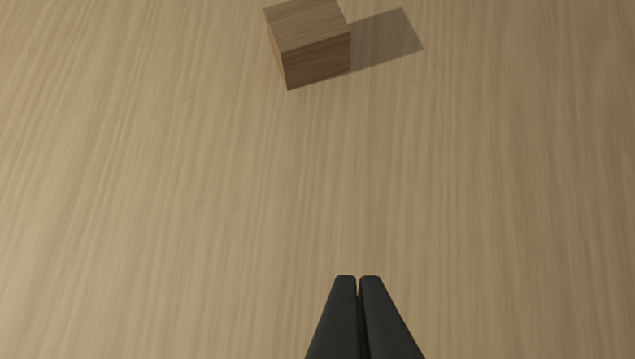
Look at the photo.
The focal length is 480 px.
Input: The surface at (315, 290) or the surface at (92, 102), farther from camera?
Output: the surface at (92, 102)
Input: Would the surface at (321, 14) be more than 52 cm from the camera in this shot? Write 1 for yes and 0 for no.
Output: 0
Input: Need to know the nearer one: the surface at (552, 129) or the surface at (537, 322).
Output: the surface at (537, 322)
